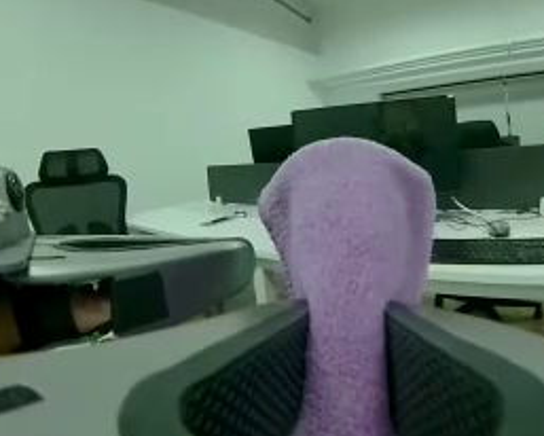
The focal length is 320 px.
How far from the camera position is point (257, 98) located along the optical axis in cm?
361.1

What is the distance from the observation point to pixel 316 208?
118 mm

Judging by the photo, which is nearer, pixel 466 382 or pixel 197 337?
pixel 466 382

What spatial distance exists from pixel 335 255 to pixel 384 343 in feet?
0.111

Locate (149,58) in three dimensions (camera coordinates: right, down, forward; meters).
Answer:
(-1.166, -1.377, 2.649)

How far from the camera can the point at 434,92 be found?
3687 mm

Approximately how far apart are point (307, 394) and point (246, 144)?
3528 mm

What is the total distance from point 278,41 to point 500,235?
13.045 feet

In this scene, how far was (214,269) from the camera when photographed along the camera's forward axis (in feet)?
0.509

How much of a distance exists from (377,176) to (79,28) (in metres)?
2.999

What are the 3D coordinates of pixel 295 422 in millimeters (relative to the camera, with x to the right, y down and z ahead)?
(5, 73, 109)

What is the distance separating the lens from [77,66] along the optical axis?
2.227 meters

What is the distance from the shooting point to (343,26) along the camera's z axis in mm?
4005

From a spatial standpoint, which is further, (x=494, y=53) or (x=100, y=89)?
(x=494, y=53)

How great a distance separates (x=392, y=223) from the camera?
0.110 metres

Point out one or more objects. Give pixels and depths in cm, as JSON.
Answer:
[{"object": "keyboard", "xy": [509, 250], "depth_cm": 63.8}, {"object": "cloth", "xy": [343, 314], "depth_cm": 10.3}]

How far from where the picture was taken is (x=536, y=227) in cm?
78.7

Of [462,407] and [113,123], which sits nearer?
[462,407]
